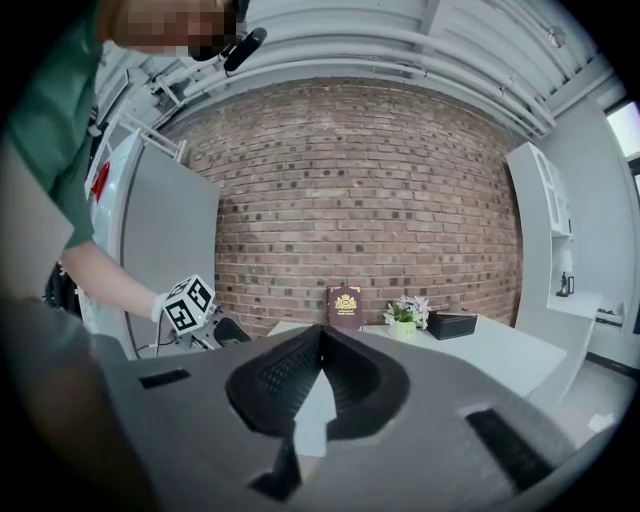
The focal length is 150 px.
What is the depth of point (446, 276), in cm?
70.8
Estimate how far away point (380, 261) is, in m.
0.744
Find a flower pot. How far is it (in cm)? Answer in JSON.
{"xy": [403, 331], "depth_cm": 55.8}
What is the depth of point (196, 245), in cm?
60.9
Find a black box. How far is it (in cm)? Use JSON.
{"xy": [447, 326], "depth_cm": 48.6}
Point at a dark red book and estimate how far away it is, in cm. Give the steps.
Pixel: (343, 299)
Opposite edges: (328, 309), (361, 309)
Apparent size = 361 − 328 = 33 px
True size ≈ 15.4 cm
Distance from the camera = focal length × true size ÷ apparent size = 150 × 15.4 ÷ 33 = 70.0 cm
